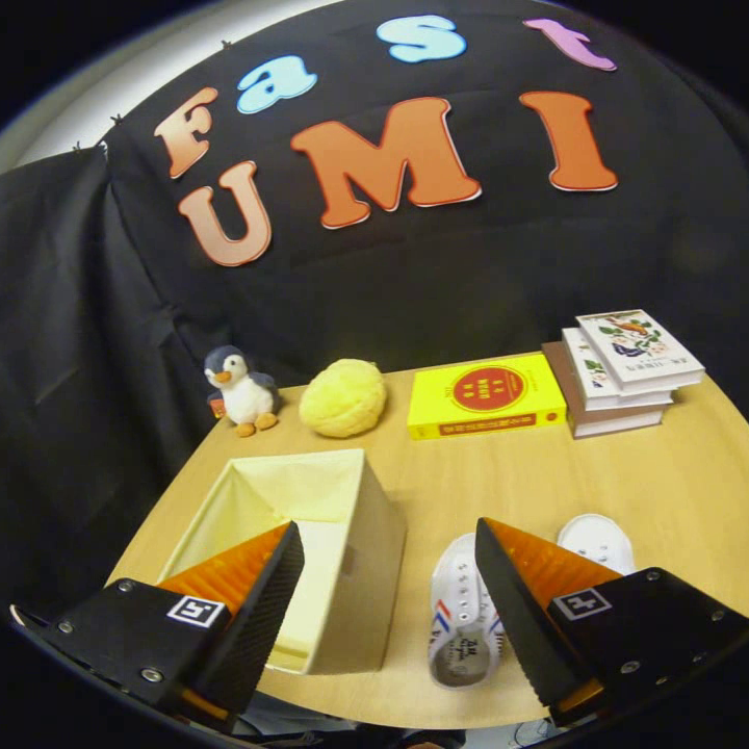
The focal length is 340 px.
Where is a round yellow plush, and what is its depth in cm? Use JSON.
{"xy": [343, 396], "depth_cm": 57.7}
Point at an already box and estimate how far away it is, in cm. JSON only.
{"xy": [315, 490], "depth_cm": 38.5}
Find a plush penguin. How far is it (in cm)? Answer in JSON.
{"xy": [251, 396], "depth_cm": 70.9}
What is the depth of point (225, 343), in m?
1.002
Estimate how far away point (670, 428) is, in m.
0.389
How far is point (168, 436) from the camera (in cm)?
100.0
